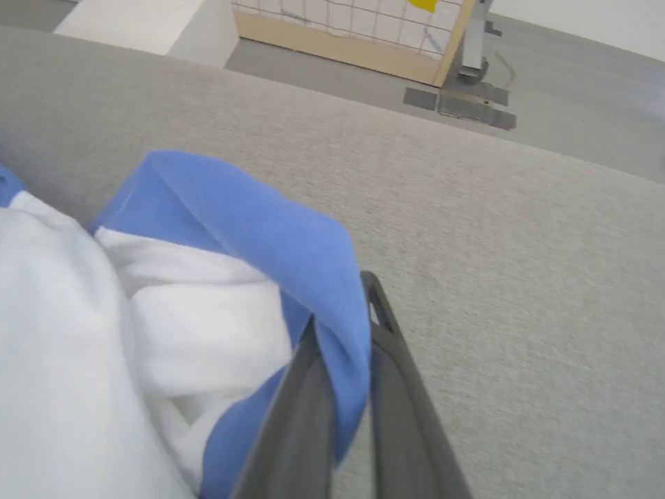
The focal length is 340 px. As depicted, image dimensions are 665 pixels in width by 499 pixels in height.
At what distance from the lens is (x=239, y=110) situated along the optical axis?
262 millimetres

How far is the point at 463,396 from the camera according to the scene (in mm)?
183

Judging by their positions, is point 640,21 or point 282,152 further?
point 640,21

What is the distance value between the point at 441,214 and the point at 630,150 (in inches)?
30.80

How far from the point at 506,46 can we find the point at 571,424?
92.6 cm

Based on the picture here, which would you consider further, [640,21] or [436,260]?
[640,21]

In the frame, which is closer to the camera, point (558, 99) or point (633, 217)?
point (633, 217)

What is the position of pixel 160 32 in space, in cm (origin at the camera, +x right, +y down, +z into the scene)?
(-30.1, -38.0, 59.1)

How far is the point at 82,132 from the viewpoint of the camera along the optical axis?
23.9 centimetres

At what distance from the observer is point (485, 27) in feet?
2.610

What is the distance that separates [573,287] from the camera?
0.707 feet

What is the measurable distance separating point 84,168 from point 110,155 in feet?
0.059

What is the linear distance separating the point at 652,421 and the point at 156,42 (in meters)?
0.775

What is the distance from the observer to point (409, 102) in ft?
2.390

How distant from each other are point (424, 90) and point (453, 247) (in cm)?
64.2

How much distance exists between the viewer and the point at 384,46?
69.8 cm

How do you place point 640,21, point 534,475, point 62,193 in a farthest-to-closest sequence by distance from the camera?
point 640,21 > point 62,193 > point 534,475

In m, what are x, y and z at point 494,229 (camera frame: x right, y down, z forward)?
(0.110, -0.013, 0.230)

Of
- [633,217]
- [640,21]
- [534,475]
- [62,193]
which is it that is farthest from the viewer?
[640,21]

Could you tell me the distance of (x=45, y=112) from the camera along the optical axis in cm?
24.5

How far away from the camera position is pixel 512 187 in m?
0.249

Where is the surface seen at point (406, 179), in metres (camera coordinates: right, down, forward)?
(0.053, -0.050, 0.243)

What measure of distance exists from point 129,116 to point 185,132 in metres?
0.044
